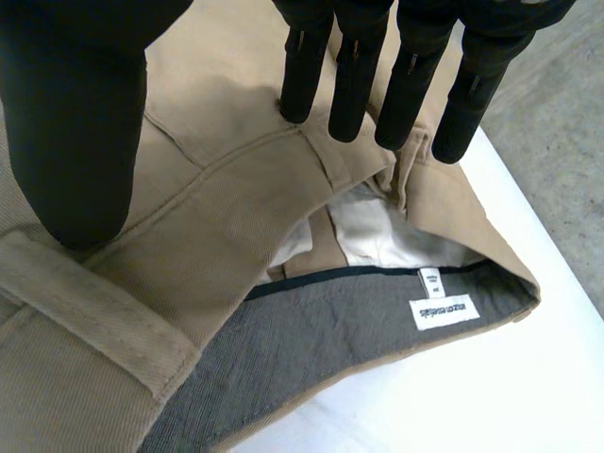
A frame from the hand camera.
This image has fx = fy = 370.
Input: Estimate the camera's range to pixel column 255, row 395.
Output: Approx. 5.1 inches
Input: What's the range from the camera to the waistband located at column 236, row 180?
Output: Approx. 6.2 inches
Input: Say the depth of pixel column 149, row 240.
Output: Approx. 5.1 inches
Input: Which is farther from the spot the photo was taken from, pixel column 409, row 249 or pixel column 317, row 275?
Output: Pixel column 409, row 249
